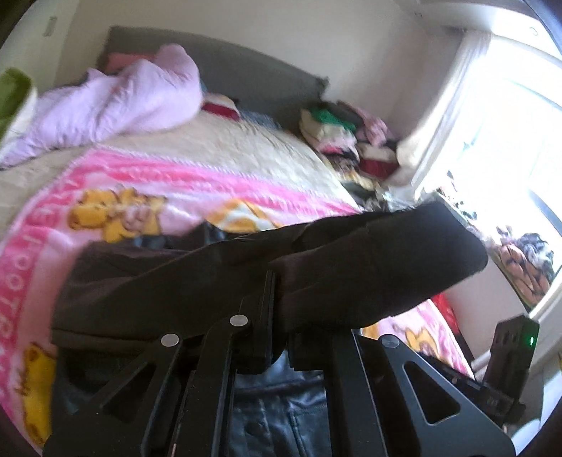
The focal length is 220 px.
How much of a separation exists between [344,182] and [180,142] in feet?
4.091

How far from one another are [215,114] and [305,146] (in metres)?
0.692

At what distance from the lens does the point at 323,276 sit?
0.091 meters

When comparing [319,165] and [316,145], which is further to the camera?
[316,145]

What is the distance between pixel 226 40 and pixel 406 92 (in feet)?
6.638

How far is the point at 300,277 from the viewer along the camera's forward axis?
99mm

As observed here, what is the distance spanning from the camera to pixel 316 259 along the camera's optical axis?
0.334 feet

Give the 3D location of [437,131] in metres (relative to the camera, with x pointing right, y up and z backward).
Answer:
(1.311, 0.803, -1.363)

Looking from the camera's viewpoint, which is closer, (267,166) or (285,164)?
(267,166)

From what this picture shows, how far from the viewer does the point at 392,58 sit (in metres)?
1.704

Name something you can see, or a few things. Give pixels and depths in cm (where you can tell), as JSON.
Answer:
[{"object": "bed", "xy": [215, 155], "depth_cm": 78.0}, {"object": "black jacket", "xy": [208, 284]}, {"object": "headboard", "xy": [244, 83], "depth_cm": 152.9}]

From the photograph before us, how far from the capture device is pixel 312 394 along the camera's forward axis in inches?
9.19

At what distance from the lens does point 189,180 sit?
0.528 metres

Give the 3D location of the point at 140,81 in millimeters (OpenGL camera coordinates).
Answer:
(-518, 542, -553)

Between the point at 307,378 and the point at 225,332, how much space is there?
0.255 m

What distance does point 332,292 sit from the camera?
0.269ft

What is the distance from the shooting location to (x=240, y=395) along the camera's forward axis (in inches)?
7.84
